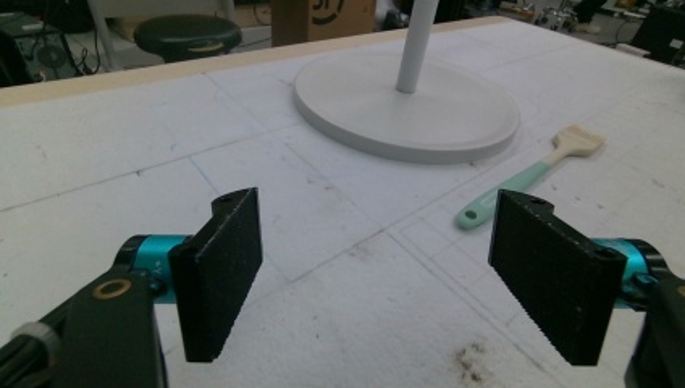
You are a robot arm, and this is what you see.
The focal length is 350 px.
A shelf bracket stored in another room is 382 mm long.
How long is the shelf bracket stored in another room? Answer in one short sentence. The shelf bracket is 382 mm long.
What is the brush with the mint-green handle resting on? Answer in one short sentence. It is resting on the white tabletop.
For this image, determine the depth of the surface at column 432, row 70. ~37.8 cm
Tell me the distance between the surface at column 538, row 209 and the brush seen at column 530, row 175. ~18.7 cm
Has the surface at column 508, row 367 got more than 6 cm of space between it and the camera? yes
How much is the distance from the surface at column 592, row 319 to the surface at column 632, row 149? ~32.3 cm
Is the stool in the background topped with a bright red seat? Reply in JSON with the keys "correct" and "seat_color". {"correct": false, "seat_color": "black"}
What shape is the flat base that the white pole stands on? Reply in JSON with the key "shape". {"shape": "round"}
